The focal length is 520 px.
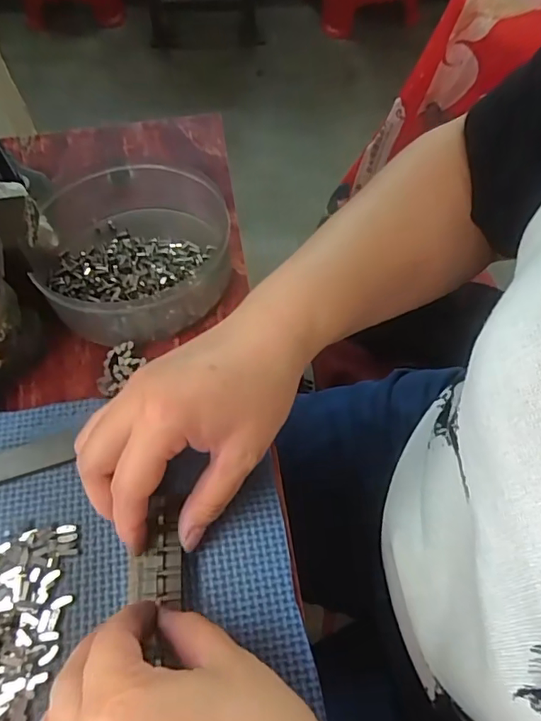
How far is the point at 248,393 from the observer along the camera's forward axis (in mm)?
243

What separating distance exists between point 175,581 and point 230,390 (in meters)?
0.099

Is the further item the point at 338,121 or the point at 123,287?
the point at 338,121

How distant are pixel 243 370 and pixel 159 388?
1.58 inches

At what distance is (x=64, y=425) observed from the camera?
1.022ft

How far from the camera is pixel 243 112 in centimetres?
167.9

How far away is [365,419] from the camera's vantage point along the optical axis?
0.437m

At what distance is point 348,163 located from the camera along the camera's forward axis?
5.871ft

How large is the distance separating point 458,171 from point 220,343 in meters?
0.197

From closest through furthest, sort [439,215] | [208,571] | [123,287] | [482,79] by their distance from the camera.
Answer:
[208,571] → [439,215] → [123,287] → [482,79]

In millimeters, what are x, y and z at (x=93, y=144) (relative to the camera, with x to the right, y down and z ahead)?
(-160, -195, 467)

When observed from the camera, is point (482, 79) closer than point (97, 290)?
No

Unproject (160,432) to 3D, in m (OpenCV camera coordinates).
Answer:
(-0.049, 0.032, 0.228)

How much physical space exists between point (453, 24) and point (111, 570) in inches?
40.04

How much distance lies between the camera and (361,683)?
409 mm

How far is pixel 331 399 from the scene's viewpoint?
18.44 inches

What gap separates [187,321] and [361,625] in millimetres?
320

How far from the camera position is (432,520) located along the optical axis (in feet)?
1.040

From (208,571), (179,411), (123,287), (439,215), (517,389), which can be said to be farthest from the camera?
(123,287)

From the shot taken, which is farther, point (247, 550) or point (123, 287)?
point (123, 287)

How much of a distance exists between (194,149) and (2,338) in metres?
0.270

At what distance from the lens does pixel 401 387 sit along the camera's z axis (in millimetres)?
470

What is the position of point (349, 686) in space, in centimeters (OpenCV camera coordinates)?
(6.2, 25.6, 40.5)
